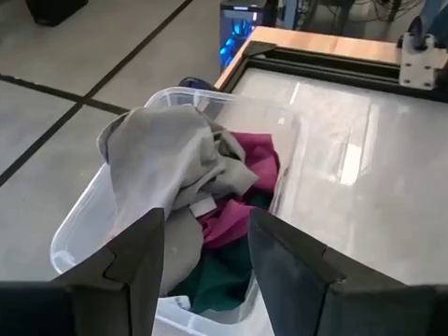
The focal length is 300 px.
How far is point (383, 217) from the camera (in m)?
0.404
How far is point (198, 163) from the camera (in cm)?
29.4
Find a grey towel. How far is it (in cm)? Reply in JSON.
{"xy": [173, 154], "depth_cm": 29.9}
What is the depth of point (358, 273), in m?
0.062
